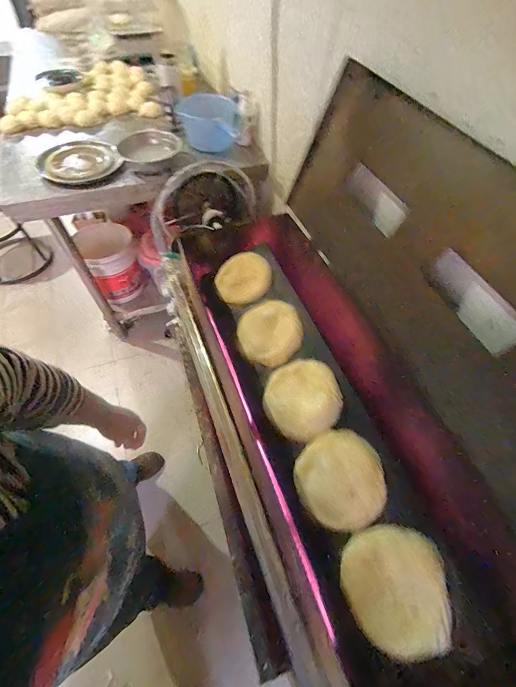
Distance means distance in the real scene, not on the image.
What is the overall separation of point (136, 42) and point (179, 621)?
7.330 feet

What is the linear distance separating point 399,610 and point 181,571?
97.6cm

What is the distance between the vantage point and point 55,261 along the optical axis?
1.726m

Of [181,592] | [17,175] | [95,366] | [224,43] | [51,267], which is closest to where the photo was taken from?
[17,175]

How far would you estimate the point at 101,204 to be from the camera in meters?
0.941

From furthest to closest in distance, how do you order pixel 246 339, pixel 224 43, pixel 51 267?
pixel 51 267, pixel 224 43, pixel 246 339

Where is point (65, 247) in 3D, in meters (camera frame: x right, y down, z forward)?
(-1.072, -0.533, 1.734)

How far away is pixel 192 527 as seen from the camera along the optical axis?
1184 mm

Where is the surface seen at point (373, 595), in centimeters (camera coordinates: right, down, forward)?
(15.3, 33.4, 41.2)

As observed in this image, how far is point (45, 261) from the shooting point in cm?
173.5

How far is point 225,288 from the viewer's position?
714mm

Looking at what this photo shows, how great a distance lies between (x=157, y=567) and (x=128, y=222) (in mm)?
1580

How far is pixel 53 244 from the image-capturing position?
1.762m

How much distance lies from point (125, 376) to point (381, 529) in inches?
51.01

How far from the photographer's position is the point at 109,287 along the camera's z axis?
1.335m

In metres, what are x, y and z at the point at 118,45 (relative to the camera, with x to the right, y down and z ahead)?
(-0.587, -1.260, 1.313)

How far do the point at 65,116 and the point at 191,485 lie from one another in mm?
1434

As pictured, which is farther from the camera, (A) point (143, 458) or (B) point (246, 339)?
(A) point (143, 458)

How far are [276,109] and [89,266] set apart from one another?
0.890m

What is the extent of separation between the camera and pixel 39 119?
41.95 inches

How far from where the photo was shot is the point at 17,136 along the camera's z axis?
40.00 inches

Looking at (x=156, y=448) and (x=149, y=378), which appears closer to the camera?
(x=156, y=448)

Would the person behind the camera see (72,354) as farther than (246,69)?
Yes
